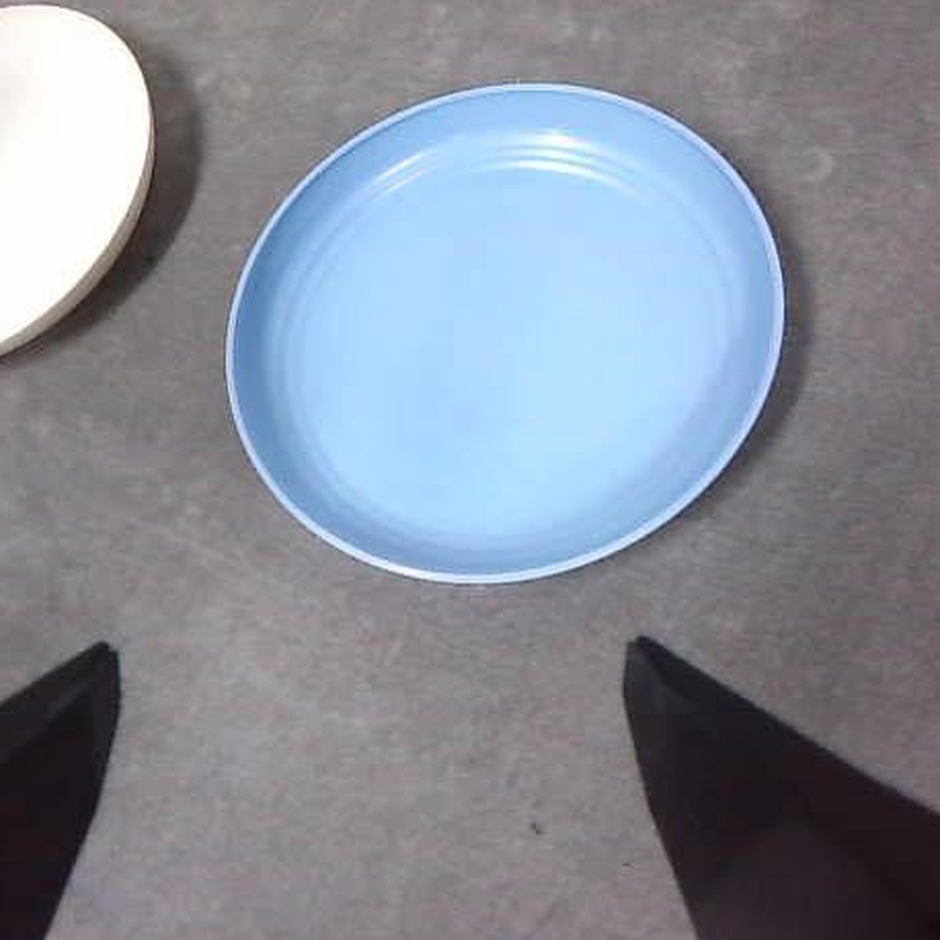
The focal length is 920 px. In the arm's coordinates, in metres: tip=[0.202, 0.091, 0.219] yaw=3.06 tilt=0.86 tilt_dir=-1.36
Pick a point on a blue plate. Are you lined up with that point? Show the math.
Blue plate: at (507, 327)
Going straight down, the gripper lands at: (566, 799)
Offset right in the image ~ -0.006 m
Offset up in the image ~ 0.168 m
Image right, in the arm's axes = (cos(yaw), sin(yaw)) = (cos(3.06), sin(3.06)) = (-0.997, 0.082)
Image up, in the arm's axes = (-sin(yaw), cos(yaw)) = (-0.082, -0.997)
Move = offset right * image right + offset up * image up = -0.006 * (-0.997, 0.082) + 0.168 * (-0.082, -0.997) = (-0.008, -0.168) m
Target = tip + move = (0.202, 0.091) + (-0.008, -0.168) = (0.194, -0.077) m
Length of the move = sqrt((-0.008)**2 + (-0.168)**2) = 0.168 m
Lined up (within 0.02 m)? 0.168 >= 0.02, so no
